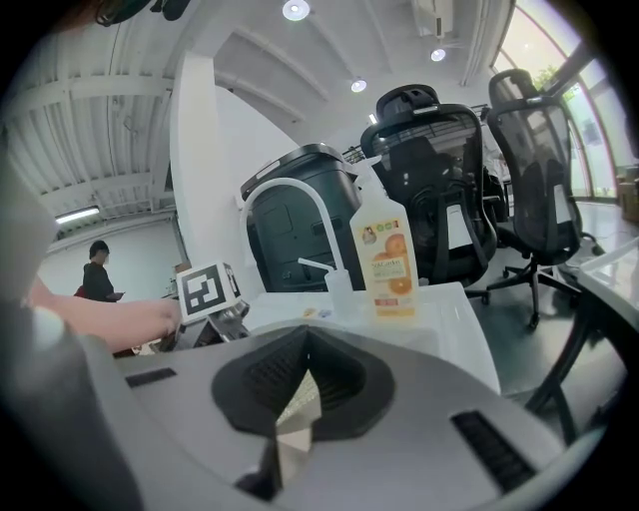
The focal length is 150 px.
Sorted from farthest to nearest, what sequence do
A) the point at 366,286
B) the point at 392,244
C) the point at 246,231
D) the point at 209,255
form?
the point at 209,255 > the point at 246,231 > the point at 366,286 > the point at 392,244

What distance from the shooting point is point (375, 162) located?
228 mm

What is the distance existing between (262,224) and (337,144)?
5.10 meters

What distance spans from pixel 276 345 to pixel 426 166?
2.327 ft

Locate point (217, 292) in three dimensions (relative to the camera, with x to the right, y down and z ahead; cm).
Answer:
(-11.0, 4.5, 15.5)

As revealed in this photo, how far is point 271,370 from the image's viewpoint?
6.7 cm

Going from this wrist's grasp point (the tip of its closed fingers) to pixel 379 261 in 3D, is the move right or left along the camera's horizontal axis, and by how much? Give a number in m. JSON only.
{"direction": "right", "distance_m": 0.121}

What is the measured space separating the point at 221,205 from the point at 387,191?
721mm

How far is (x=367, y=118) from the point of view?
366.9cm

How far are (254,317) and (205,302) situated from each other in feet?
1.29

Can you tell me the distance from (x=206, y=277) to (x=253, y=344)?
129mm

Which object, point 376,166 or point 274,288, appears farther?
point 274,288

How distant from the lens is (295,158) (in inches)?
20.04

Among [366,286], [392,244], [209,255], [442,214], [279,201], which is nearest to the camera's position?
[392,244]

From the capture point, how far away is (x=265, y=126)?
84.38 inches

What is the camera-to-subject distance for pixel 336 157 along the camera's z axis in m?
0.56

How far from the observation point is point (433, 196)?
0.48 meters

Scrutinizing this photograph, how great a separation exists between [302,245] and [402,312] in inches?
18.48

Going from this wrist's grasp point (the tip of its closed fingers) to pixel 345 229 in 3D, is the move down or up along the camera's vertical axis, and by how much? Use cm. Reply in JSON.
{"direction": "up", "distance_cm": 15.0}

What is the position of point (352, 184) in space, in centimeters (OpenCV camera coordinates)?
(17.5, -30.5, 60.9)

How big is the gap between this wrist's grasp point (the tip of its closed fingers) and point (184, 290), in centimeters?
15.2

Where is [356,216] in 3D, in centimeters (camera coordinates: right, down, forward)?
(7.7, -6.6, 25.2)

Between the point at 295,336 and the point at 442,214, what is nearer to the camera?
the point at 295,336

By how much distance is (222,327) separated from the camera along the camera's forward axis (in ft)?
0.46

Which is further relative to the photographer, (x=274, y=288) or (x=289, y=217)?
(x=274, y=288)

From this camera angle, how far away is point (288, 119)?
4055 mm

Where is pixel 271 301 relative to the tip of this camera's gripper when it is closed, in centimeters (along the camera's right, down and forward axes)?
(-15.5, 13.3, 45.5)
